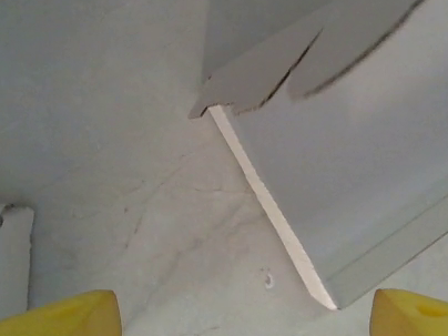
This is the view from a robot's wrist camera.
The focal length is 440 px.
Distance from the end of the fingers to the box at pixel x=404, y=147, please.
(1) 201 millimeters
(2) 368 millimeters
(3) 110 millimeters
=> (1)
